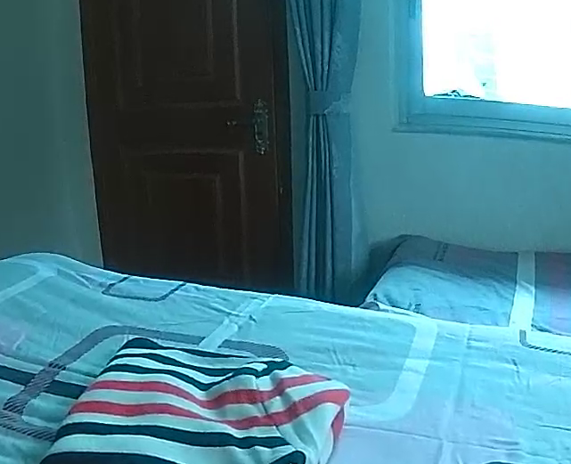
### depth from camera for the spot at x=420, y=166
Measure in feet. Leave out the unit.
7.1

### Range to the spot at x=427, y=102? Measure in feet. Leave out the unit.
7.1

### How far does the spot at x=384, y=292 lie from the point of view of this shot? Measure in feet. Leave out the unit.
5.6

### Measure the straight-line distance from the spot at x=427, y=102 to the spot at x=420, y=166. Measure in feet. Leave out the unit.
0.7

